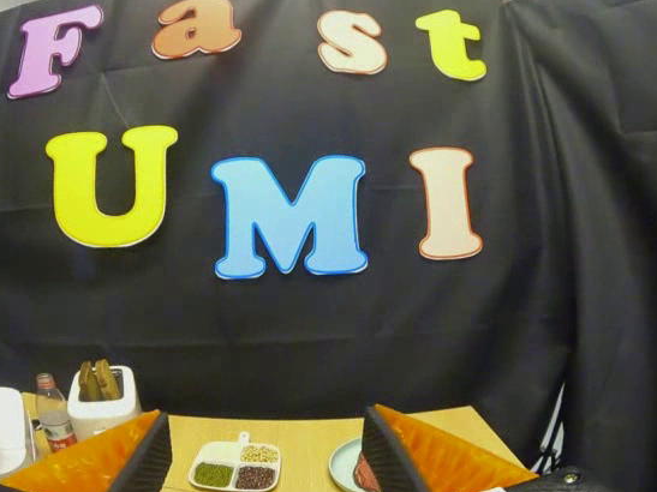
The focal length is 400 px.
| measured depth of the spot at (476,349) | 890 mm |
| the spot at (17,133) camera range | 707 mm |
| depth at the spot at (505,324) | 892 mm |
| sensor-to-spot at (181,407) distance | 803 mm |
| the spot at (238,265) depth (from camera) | 827 mm |
